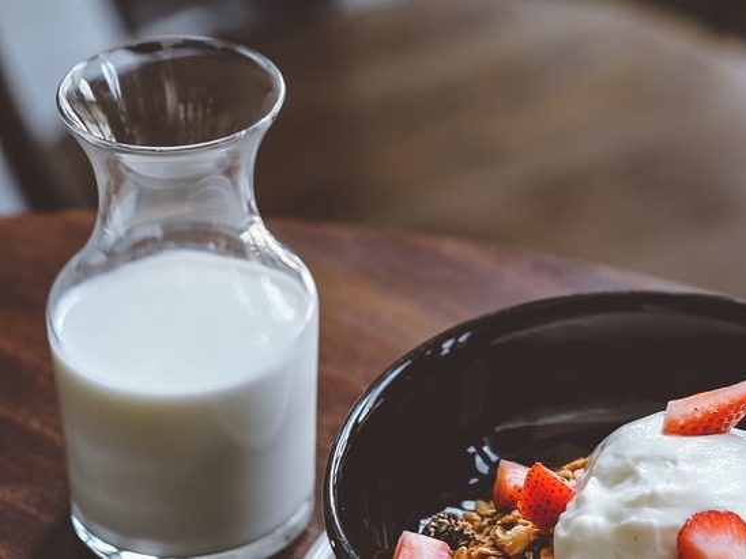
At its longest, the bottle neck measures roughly 1.5 inches.
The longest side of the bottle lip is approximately 2.3 inches.
